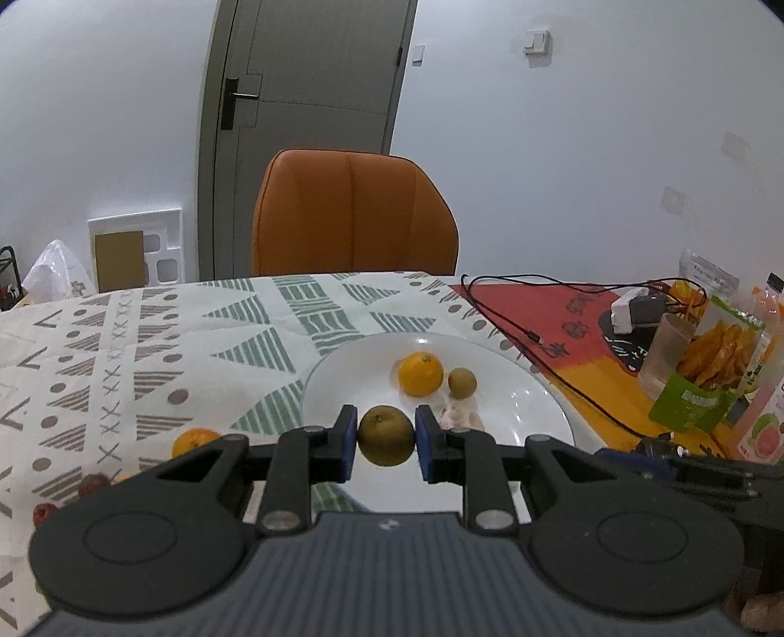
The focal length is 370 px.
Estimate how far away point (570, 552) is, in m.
0.047
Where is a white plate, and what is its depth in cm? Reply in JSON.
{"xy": [357, 375], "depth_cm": 29.7}
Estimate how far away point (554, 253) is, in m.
0.905
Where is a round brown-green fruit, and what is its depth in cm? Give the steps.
Pixel: (385, 436)
Edge pixels: (385, 405), (385, 466)
Span in the image = 466 − 405 = 61 px
Actual span ≈ 2.3 cm
Depth = focal length × actual span / span in the image = 370 × 2.3 / 61 = 14.0 cm
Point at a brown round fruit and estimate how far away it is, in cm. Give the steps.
Pixel: (461, 379)
Edge pixels: (457, 368), (467, 397)
Span in the image = √((467 − 457)² + (397 − 368)²) = 31 px
Actual span ≈ 2.7 cm
Depth = focal length × actual span / span in the image = 370 × 2.7 / 31 = 32.2 cm
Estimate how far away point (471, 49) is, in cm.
101.5
